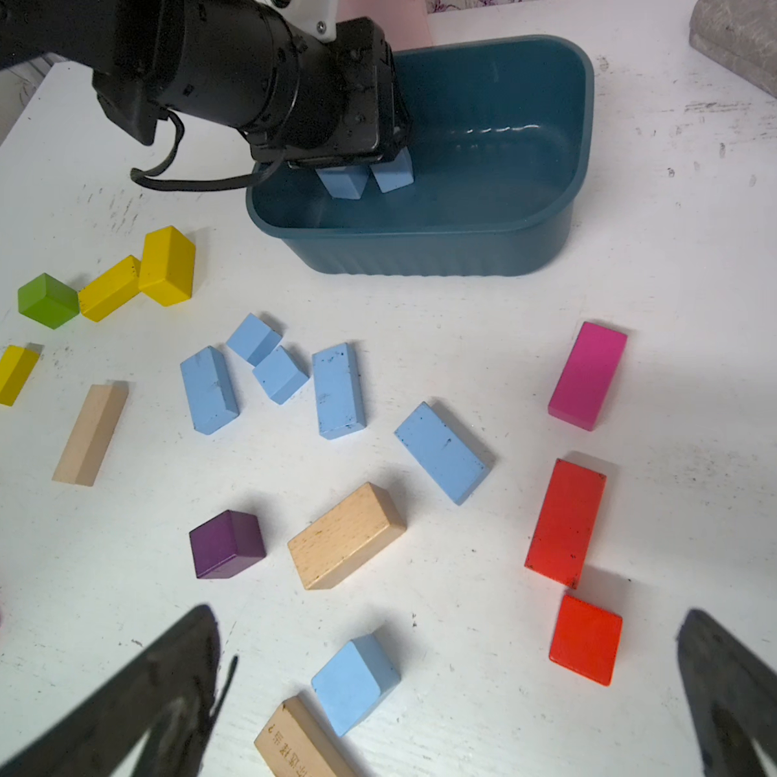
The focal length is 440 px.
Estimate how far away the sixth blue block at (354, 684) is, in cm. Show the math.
Actual size ≈ 3.2 cm
Edge pixels: (330, 660), (376, 706)
Apparent size = sqrt((376 - 330)^2 + (706 - 660)^2) = 65 px
Distance from the camera = focal length * actual size / apparent size = 440 * 3.2 / 65 = 21.7 cm
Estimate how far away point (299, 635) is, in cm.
26.8
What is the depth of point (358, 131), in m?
0.27
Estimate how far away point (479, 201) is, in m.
0.35
